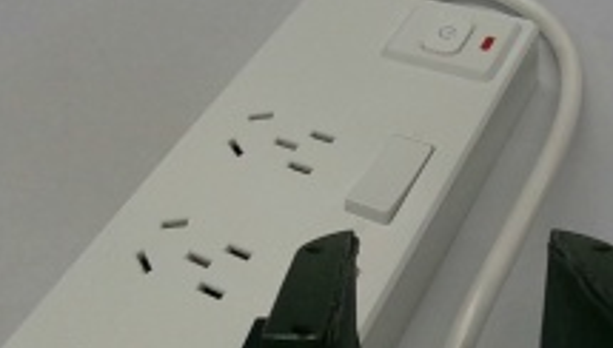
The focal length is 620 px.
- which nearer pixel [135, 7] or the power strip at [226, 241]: power strip at [226, 241]
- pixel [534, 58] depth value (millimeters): 202
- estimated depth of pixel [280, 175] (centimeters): 18.3
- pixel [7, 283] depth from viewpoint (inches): 8.5
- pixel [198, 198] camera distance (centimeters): 18.5
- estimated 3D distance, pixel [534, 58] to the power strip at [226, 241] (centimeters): 11.6
